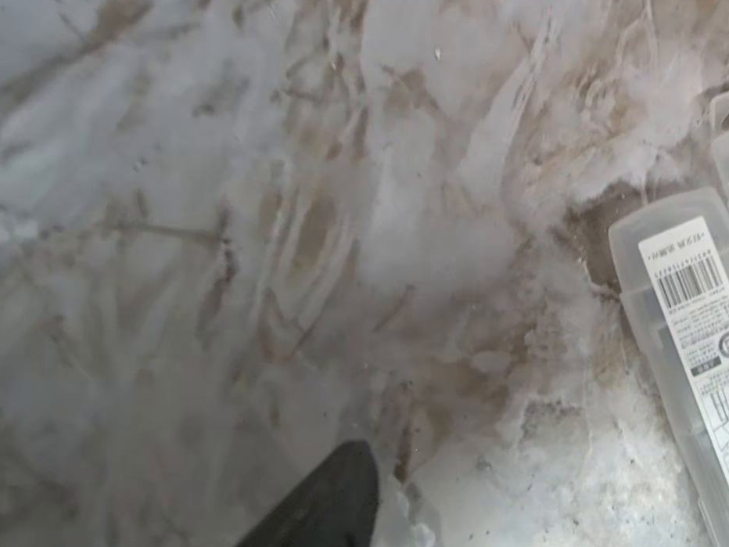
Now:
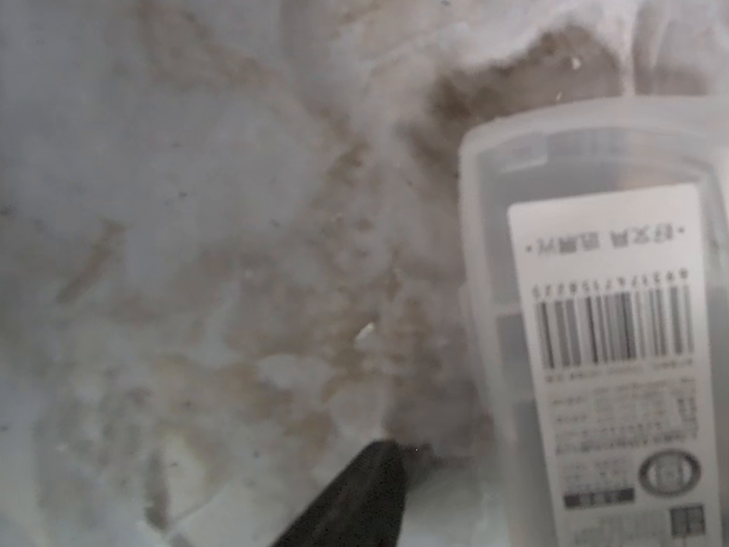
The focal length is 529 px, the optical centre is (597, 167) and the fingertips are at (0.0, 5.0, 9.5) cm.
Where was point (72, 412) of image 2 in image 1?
[366, 399]
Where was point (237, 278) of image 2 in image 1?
[468, 310]
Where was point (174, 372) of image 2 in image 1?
[427, 367]
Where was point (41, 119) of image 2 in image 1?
[387, 236]
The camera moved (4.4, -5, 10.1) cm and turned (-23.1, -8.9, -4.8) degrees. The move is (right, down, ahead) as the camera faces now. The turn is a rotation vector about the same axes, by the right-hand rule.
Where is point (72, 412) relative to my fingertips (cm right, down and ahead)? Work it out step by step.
Same point in image 1: (366, 399)
Lens distortion: small
With the camera's turn undone = (366, 399) rotated by (23.1, 8.9, 4.8) degrees = (465, 153)
Shift in x = 465 - 72 = 393 px
Pixels from centre = 465 - 597 = -132 px
Depth = (focal length * move right - pixels from centre * move ahead) / shift = (529 * 4.4 - (-132) * 10.1) / 393 = (2327.6 - (-1333.2)) / 393 = 3660.8 / 393 = 9.3 cm
Right of the camera ~ -9.3 cm
Down from the camera ~ 4.0 cm
From the fingertips = (right, down, depth) - fingertips = (-9.3, 4.0, 9.3) - (0.0, 5.0, 9.5) = (-9.3, -1.0, -0.2) cm
Between the fingers? no
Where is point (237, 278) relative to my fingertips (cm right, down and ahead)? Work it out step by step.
Same point in image 1: (468, 310)
Lens distortion: small
With the camera's turn undone = (468, 310) rotated by (23.1, 8.9, 4.8) degrees = (553, 85)
Shift in x = 553 - 237 = 316 px
Pixels from centre = 553 - 597 = -44 px
Depth = (focal length * move right - pixels from centre * move ahead) / shift = (529 * 4.4 - (-44) * 10.1) / 316 = (2327.6 - (-444.4)) / 316 = 2772 / 316 = 8.8 cm
Right of the camera = (x - centre x) * depth / focal length = (237 - 597) * 8.8 / 529 = -6.0 cm
Down from the camera = (y - centre y) * depth / focal length = (278 - 167) * 8.8 / 529 = 1.8 cm
From the fingertips = (right, down, depth) - fingertips = (-6.0, 1.8, 8.8) - (0.0, 5.0, 9.5) = (-6.0, -3.2, -0.7) cm
Between the fingers? no
